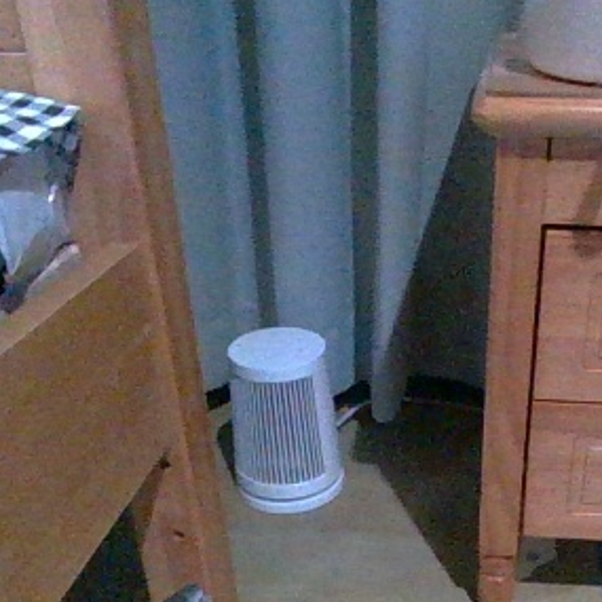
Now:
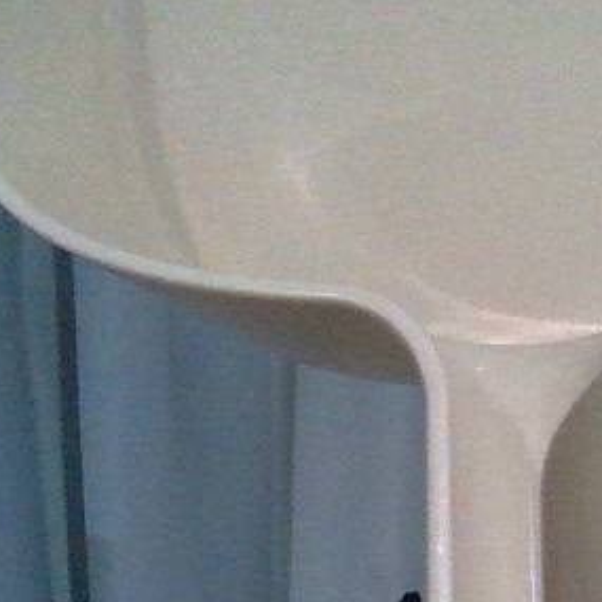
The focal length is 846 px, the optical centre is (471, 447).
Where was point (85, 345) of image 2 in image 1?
out of view
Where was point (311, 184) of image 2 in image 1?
out of view
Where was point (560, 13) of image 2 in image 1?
out of view
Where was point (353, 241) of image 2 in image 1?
out of view
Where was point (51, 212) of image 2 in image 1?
out of view
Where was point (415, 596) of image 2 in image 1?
on the gripper
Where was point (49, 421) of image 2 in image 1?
out of view
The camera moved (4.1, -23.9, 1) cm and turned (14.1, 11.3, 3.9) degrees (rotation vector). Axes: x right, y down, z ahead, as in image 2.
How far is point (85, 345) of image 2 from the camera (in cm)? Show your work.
Same point in image 1: out of view, so can't triangulate
Estimated depth ≈ 60.0 cm
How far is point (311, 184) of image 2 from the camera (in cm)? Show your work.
Same point in image 1: out of view, so can't triangulate
Estimated depth ≈ 18.7 cm
